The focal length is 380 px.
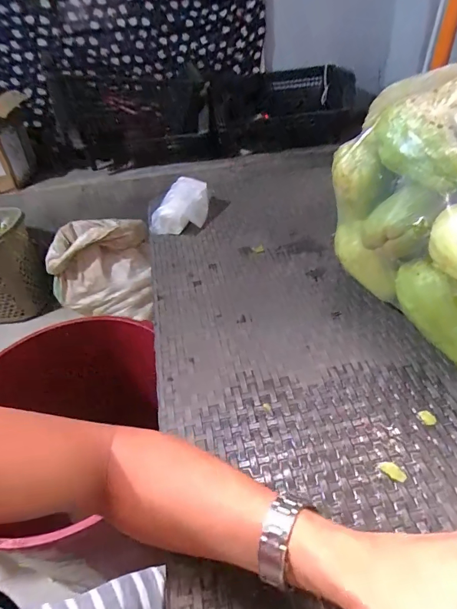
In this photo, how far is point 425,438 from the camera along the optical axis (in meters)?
0.391

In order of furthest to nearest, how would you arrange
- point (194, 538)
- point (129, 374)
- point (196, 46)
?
point (196, 46)
point (129, 374)
point (194, 538)

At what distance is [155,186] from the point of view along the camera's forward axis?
1481mm

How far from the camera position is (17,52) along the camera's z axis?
145.5 cm

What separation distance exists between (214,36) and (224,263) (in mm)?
1339

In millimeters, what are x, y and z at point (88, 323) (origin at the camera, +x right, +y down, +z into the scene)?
(-294, 40, 801)

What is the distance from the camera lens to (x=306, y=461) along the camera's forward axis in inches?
15.11

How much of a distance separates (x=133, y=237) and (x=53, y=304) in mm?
462

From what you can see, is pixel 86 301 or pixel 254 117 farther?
pixel 254 117

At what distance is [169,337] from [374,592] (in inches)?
14.42

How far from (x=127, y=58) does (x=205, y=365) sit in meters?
1.447

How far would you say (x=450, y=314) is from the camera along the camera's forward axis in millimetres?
397

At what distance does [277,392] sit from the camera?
1.461 ft

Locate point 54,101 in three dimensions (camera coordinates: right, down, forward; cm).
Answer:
(-71.7, -83.6, 157.1)

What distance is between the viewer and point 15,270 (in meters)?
1.408

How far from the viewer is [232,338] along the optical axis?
1.662ft

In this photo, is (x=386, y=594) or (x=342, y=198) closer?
(x=386, y=594)

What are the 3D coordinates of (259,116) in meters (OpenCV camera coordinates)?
(0.127, -0.773, 1.572)

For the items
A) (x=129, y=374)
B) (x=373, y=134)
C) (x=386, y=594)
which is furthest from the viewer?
(x=129, y=374)

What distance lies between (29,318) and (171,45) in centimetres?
124.0

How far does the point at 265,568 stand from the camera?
0.869 feet

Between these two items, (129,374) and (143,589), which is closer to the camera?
(143,589)

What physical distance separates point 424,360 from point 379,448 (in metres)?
0.139
